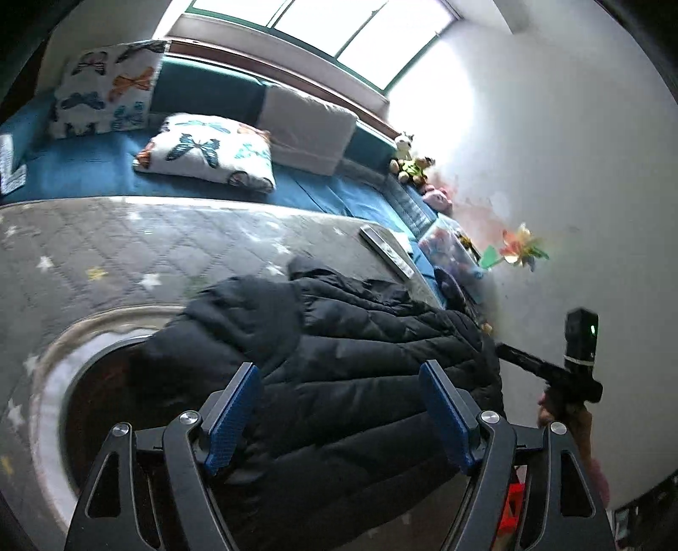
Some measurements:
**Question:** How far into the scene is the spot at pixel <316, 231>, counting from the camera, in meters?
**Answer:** 0.489 m

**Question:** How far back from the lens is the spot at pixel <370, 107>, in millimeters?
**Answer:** 1942 mm

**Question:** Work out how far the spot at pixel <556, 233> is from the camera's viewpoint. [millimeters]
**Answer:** 1100 mm

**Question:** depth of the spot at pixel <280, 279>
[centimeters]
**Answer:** 36.5 cm

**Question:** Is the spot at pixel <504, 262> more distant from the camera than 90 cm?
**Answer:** yes

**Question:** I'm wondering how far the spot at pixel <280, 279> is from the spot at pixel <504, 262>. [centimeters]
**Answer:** 160.8 cm

